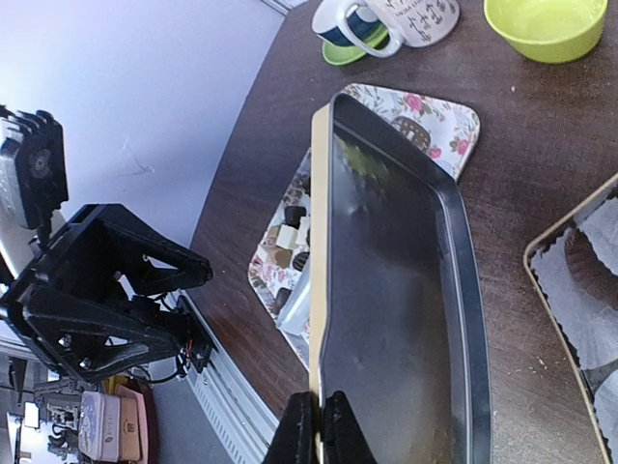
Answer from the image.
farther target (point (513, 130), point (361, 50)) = point (361, 50)
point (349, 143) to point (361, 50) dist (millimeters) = 334
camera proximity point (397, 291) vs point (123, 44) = point (397, 291)
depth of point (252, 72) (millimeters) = 736
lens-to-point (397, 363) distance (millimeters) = 113
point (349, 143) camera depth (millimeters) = 132
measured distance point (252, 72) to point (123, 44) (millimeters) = 323
